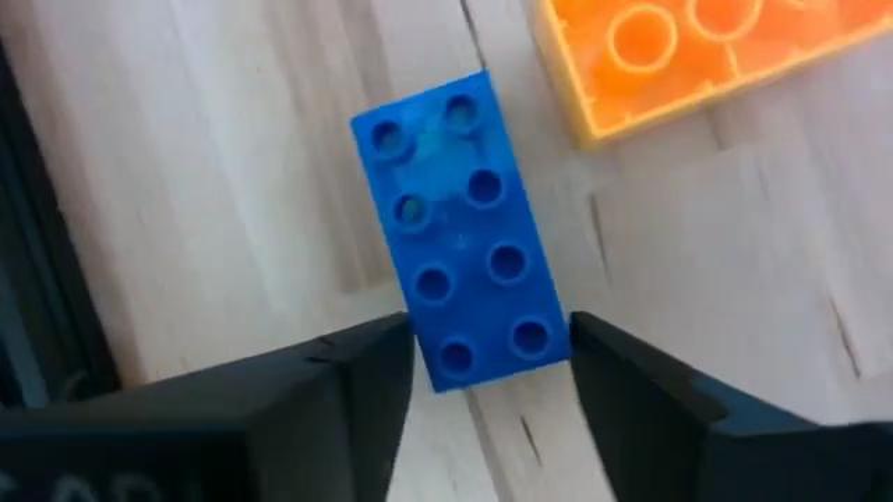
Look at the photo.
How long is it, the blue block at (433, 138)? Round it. close to 5 centimetres
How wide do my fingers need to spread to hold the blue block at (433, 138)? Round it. 3 centimetres, roughly.
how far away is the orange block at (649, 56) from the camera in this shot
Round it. I'd say 8 centimetres.
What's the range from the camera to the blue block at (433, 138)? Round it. It's roughly 8 centimetres from the lens.
